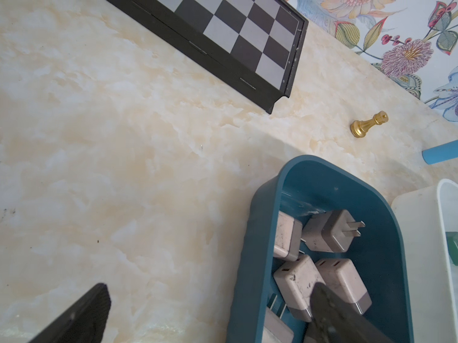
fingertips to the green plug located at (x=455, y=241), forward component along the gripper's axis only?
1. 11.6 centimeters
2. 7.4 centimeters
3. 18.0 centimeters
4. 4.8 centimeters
3
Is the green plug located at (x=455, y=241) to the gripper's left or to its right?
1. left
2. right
2
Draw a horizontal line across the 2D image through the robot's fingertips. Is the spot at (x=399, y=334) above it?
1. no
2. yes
1
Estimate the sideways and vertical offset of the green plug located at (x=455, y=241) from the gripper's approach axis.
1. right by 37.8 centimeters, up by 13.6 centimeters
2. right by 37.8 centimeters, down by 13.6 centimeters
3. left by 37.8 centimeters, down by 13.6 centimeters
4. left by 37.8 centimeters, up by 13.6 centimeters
2
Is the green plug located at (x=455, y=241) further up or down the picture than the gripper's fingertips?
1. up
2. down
1
